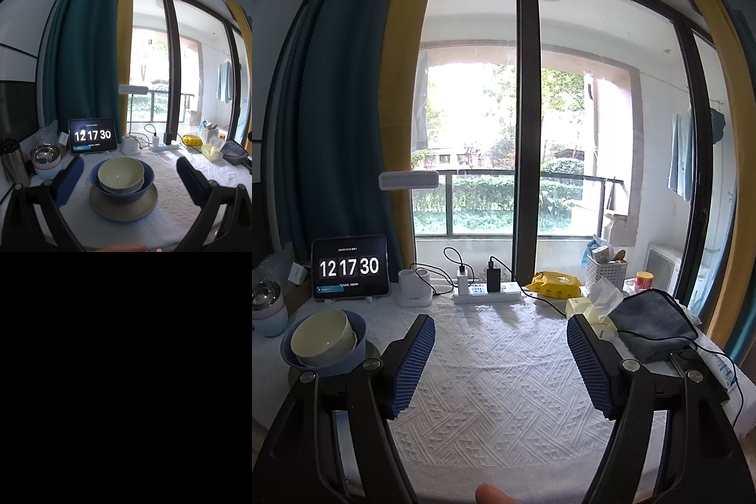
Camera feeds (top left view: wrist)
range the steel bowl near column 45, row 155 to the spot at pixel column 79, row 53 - 522 millimeters
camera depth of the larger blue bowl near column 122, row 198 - 222 millimeters
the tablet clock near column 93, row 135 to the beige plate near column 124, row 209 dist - 412 millimeters
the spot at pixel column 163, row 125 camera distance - 2335 millimeters
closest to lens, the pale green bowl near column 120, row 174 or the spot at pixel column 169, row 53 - the pale green bowl near column 120, row 174
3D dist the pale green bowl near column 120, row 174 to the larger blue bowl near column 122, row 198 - 100 millimeters
